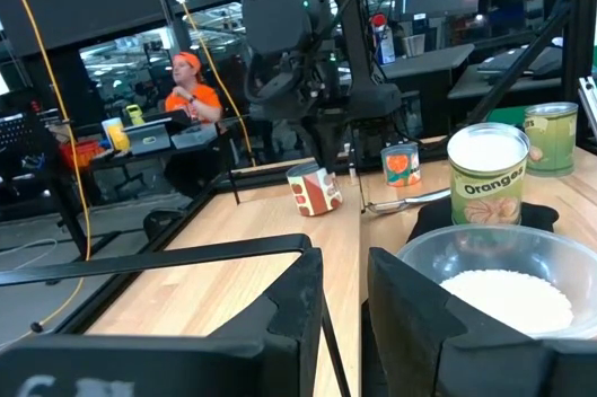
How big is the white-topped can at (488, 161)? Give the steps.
Real size ≈ 9.6 cm
Edges: (488, 123), (488, 223)
Size in pixels = 223 − 123 = 100 px
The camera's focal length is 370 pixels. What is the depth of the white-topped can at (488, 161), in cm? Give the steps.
Depth = focal length × real size / size in pixels = 370 × 9.6 / 100 = 35.5 cm
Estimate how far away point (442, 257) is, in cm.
35.0
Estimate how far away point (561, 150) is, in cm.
54.1
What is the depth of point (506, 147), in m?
0.322
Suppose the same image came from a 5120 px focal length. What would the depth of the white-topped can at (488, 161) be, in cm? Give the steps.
Depth = focal length × real size / size in pixels = 5120 × 9.6 / 100 = 491.5 cm
